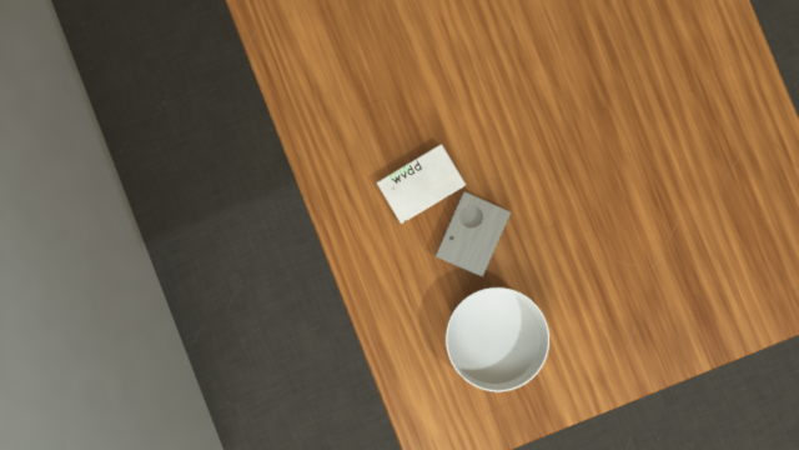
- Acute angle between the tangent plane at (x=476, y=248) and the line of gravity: 90°
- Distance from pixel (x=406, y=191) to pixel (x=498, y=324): 172mm
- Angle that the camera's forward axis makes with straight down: 2°
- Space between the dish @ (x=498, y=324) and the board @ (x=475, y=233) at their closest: 13mm
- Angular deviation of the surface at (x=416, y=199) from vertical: 90°
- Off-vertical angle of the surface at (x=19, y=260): 0°
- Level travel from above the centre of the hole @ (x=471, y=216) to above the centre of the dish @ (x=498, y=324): 130mm
